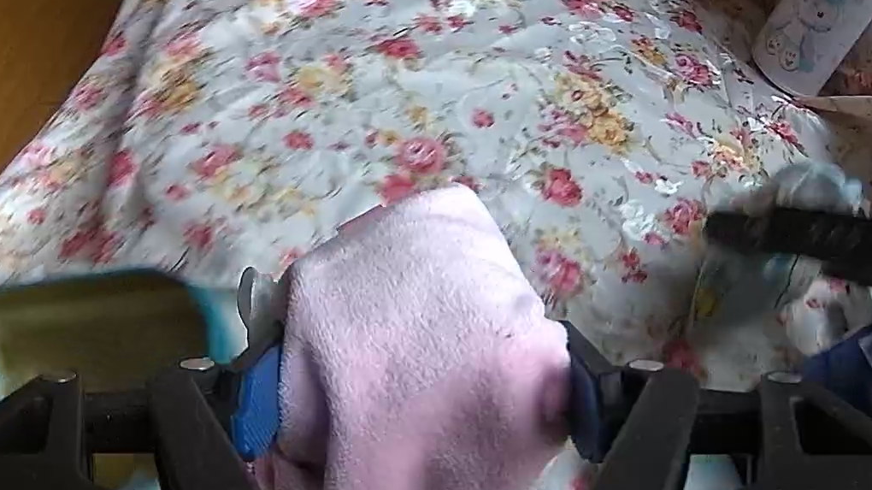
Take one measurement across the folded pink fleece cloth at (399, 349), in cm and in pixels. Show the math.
True size ≈ 5.8 cm
Edges: (285, 351), (566, 347)
Size in the image = √((566 − 285)² + (351 − 347)²) = 281 px
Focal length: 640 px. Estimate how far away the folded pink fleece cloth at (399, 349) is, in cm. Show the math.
Depth = focal length × true size / size in the image = 640 × 5.8 / 281 = 13.2 cm
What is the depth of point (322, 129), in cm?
35.0
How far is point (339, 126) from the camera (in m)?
0.350
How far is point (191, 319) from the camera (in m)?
0.271
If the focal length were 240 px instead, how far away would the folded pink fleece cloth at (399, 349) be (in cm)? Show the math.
Depth = focal length × true size / size in the image = 240 × 5.8 / 281 = 5.0 cm
